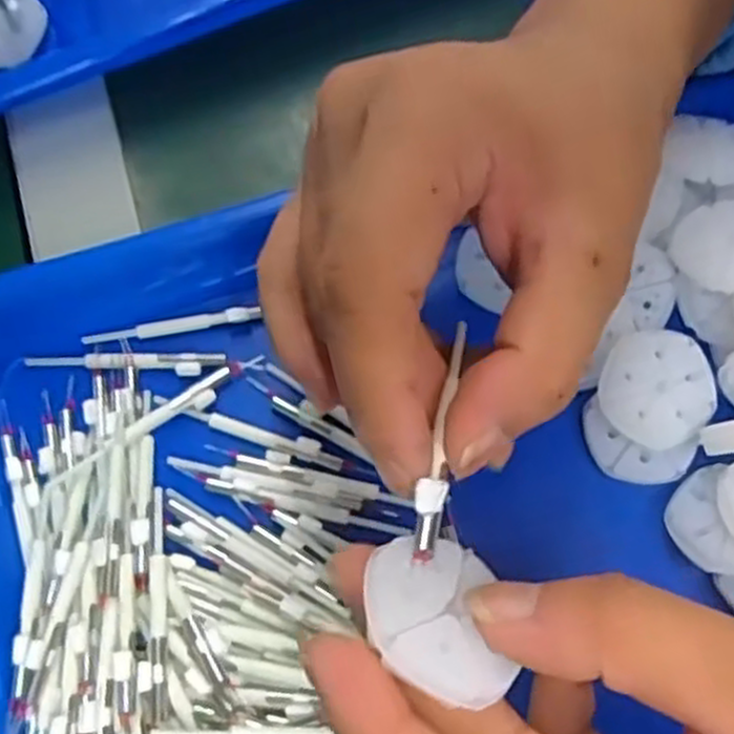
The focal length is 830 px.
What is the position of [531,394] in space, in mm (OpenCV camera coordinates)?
(38, 7, 185)

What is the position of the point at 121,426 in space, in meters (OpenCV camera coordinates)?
(-0.079, 0.021, 0.277)

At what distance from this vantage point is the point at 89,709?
0.760 ft

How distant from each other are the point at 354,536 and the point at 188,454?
0.204ft

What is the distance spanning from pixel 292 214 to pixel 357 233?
64 mm

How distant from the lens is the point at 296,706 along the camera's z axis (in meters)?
0.24

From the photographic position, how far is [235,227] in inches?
11.30

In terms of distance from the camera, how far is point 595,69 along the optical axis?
20.9cm

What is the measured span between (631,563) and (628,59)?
0.503ft

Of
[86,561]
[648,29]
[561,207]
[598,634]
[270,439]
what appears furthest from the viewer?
[270,439]

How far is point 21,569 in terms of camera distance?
0.875 ft

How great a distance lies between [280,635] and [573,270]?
13.7cm

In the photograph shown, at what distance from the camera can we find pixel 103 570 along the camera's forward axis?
254 mm

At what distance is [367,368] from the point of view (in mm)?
172

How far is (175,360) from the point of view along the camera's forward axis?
0.955ft

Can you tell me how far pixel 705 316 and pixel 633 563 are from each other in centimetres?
8.7

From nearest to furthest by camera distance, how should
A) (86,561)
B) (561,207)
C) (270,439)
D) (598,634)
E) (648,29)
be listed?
(598,634) < (561,207) < (648,29) < (86,561) < (270,439)

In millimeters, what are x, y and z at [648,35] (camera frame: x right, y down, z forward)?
(77, -89, 225)

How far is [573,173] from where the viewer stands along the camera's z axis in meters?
0.20

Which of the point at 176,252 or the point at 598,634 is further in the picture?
the point at 176,252

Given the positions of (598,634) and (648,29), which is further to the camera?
(648,29)

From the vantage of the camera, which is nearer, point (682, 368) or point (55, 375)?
point (682, 368)

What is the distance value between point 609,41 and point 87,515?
20.7 cm
